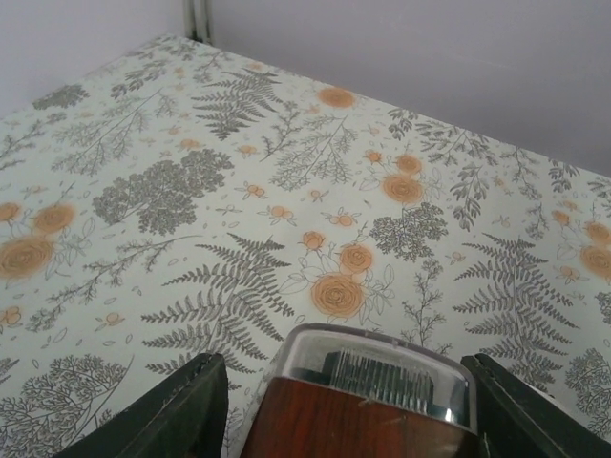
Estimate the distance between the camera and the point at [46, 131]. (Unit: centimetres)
Approximately 42.8 cm.

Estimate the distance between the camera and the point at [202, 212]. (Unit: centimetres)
Approximately 36.8 cm.

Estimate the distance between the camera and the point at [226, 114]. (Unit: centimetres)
Approximately 47.2 cm.

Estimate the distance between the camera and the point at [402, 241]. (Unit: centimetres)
Approximately 36.1 cm.

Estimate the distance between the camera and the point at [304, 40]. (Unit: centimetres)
Approximately 57.5 cm.

